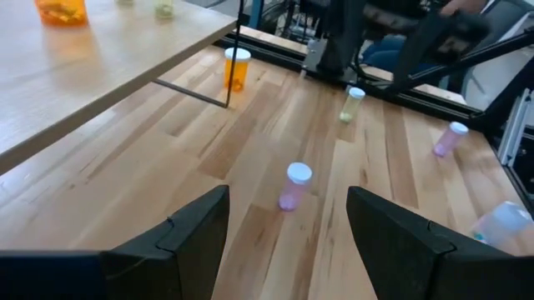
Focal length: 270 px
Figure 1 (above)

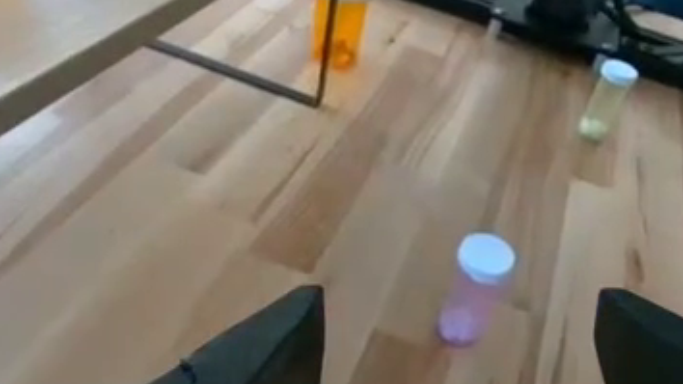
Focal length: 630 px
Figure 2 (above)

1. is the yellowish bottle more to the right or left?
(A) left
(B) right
(B) right
